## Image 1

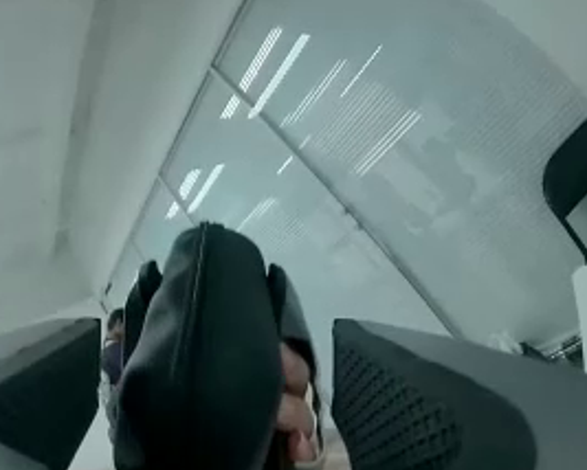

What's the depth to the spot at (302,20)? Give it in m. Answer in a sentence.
It's 1.5 m away.
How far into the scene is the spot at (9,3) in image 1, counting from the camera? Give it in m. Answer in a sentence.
The spot at (9,3) in image 1 sits about 1.3 m away.
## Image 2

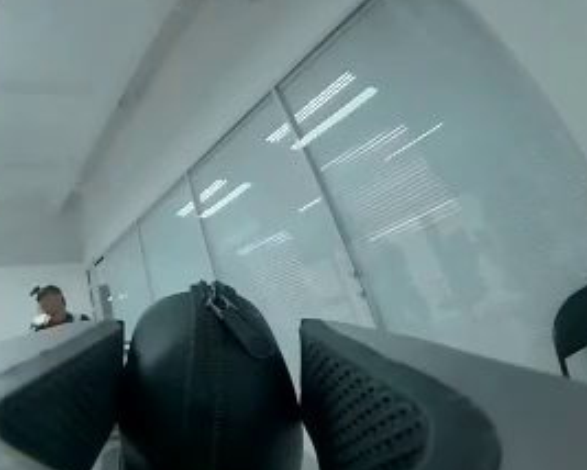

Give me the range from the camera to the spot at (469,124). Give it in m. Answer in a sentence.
The camera is 1.4 m from the spot at (469,124).
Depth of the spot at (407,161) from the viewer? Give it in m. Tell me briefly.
About 1.6 m.
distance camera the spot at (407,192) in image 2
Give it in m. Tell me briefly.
Around 1.6 m.
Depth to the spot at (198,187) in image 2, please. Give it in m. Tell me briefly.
Looks like 2.5 m.
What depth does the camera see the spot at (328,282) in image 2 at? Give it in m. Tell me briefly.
Looks like 1.9 m.
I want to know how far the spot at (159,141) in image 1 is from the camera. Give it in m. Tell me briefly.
2.4 m or so.
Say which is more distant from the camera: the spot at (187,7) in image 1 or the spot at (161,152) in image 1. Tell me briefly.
The spot at (161,152) in image 1, I'd say.
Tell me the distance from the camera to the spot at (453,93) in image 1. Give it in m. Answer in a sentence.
The depth is 1.3 m.
